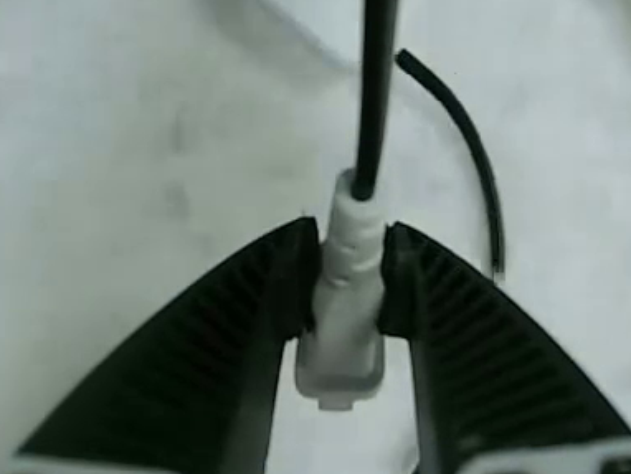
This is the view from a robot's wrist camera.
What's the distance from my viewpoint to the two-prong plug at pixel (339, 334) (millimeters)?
About 130 mm from the camera.
